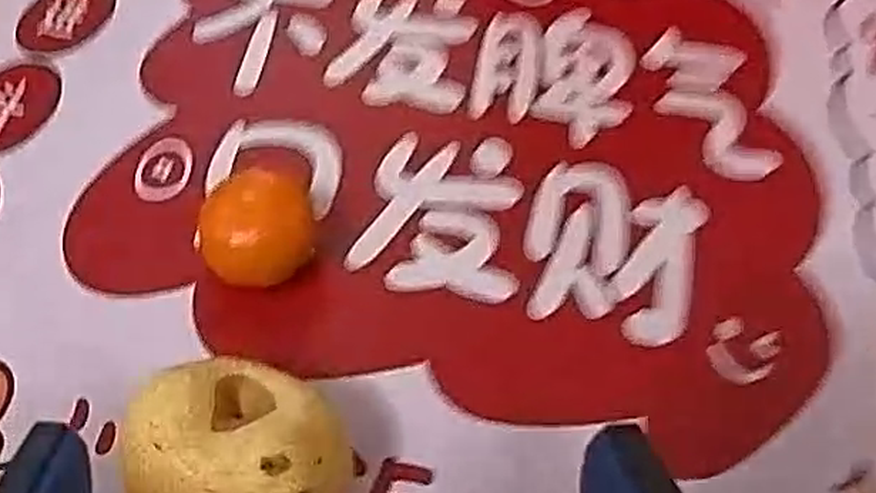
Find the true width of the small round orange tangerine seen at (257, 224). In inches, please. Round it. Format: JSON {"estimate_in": 2}
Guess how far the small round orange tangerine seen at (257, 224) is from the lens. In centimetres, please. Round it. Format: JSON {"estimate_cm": 32}
